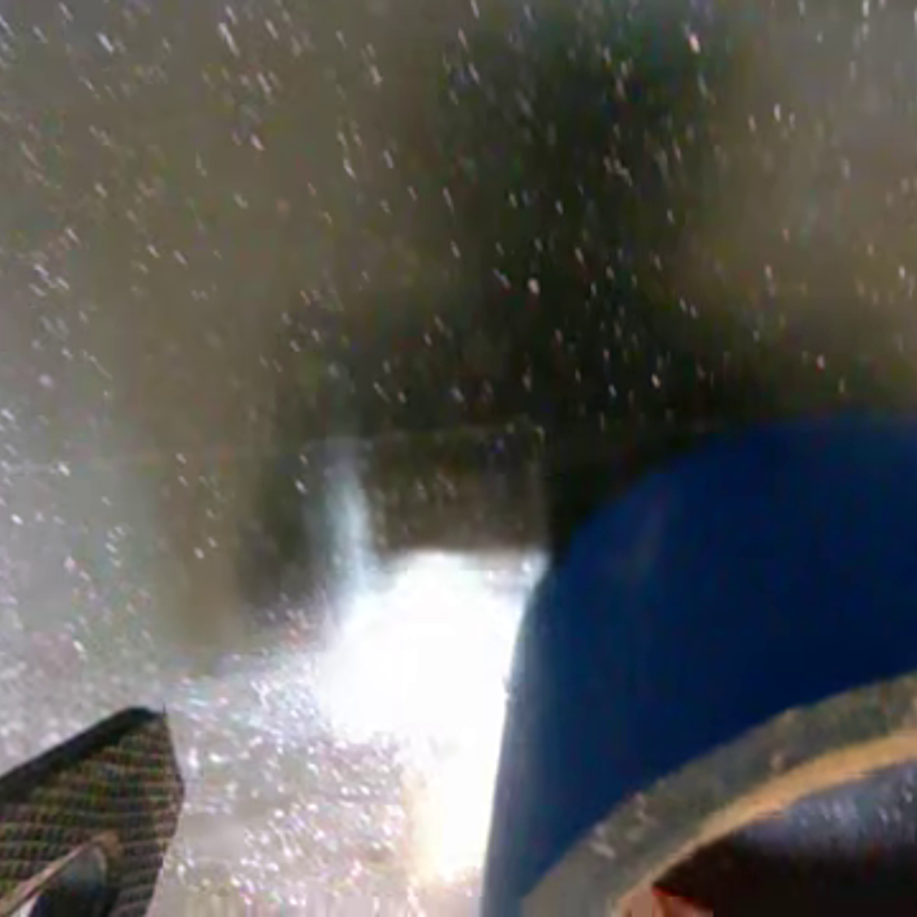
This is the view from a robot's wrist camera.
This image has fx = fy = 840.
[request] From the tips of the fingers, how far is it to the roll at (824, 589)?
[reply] 4.4 cm
